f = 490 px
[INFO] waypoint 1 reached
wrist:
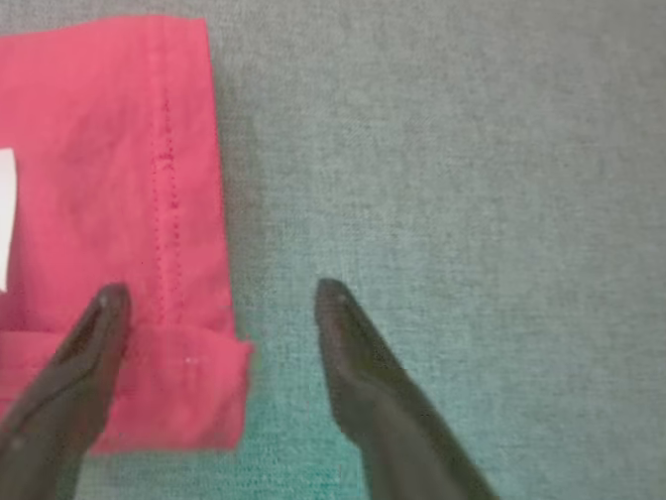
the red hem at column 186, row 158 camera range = 12 centimetres.
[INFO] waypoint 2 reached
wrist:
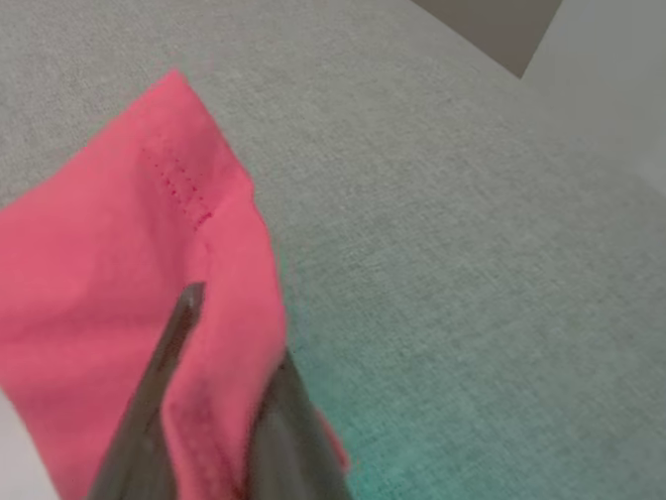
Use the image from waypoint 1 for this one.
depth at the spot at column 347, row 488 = 13 centimetres.
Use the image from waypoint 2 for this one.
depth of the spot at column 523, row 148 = 21 centimetres.
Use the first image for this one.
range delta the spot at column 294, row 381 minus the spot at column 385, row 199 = -2 centimetres.
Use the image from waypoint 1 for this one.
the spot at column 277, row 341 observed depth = 13 centimetres.
